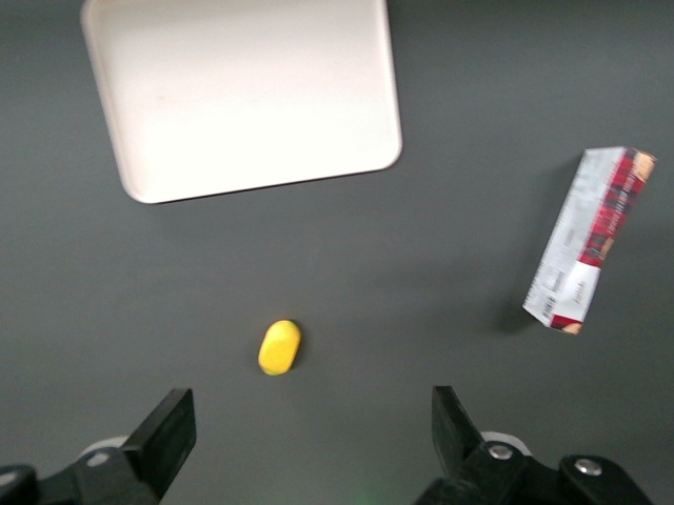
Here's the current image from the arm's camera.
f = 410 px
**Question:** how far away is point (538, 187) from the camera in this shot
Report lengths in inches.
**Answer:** 22.1

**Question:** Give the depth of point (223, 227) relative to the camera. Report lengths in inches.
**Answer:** 22.5

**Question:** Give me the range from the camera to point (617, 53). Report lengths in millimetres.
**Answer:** 528

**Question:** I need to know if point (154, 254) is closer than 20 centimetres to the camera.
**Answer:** no

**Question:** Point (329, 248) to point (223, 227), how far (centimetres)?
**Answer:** 15.0

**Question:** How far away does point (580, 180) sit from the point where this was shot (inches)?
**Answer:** 21.5

